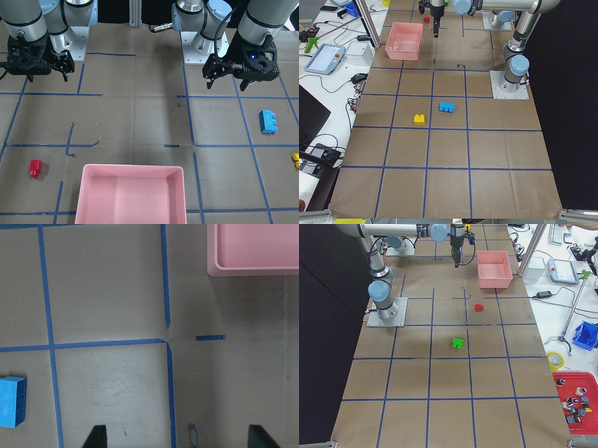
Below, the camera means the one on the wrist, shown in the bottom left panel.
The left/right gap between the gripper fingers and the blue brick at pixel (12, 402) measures 31 centimetres to the left.
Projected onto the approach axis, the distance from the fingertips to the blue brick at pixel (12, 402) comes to 28 centimetres.
